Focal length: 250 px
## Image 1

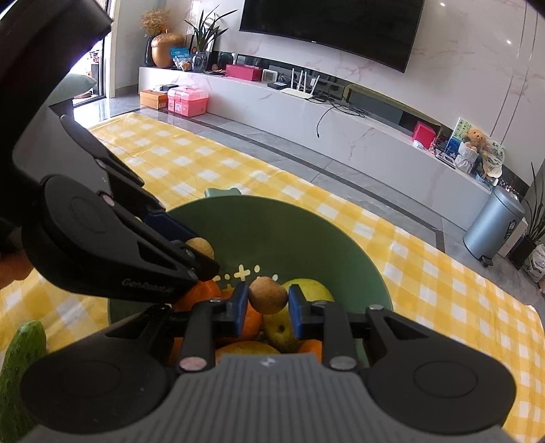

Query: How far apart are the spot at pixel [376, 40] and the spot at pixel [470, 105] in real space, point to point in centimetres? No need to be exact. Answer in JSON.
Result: {"estimate_cm": 70}
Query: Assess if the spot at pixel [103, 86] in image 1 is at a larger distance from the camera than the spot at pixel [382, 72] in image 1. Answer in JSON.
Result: {"estimate": true}
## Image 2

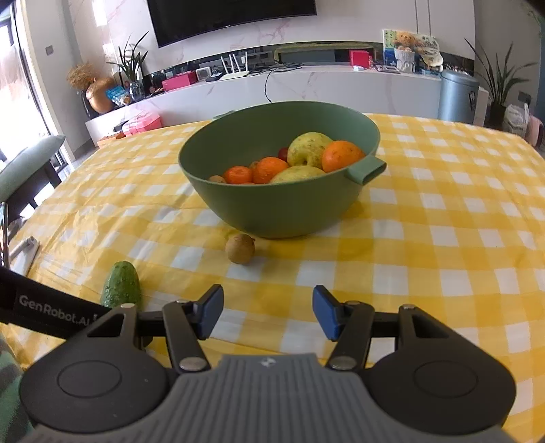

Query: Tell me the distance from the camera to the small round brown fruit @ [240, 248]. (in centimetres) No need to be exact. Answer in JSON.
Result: {"estimate_cm": 21}
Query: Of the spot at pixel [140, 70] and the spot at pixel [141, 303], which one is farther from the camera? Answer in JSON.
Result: {"estimate": "spot at pixel [140, 70]"}
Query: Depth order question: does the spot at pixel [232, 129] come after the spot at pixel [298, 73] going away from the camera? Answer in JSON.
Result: {"estimate": false}
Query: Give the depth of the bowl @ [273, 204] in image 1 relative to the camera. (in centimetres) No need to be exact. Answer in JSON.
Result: {"estimate_cm": 23}
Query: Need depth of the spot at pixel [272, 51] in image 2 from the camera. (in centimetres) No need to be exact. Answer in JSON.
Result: {"estimate_cm": 147}
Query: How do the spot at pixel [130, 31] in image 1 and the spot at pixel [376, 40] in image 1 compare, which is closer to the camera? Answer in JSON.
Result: {"estimate": "spot at pixel [376, 40] in image 1"}
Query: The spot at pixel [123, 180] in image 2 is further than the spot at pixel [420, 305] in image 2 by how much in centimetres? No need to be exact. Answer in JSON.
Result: {"estimate_cm": 23}
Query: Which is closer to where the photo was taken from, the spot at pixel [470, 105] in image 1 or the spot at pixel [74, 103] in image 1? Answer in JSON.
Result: {"estimate": "spot at pixel [470, 105] in image 1"}
